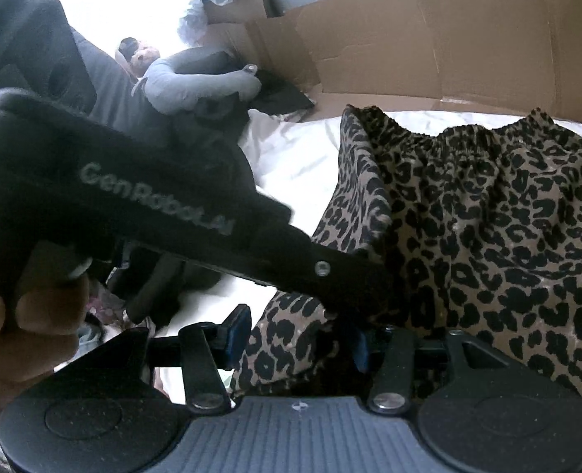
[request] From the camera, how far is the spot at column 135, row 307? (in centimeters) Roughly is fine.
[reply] Estimated at 35 cm.
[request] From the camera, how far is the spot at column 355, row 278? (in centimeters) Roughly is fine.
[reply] Estimated at 10 cm.
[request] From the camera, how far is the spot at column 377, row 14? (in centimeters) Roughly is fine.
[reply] Estimated at 42 cm.
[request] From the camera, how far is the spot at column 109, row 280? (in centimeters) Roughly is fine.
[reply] Estimated at 36 cm.
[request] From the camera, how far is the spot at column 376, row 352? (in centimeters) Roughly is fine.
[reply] Estimated at 9 cm.
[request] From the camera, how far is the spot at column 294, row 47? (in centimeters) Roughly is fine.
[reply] Estimated at 60 cm.
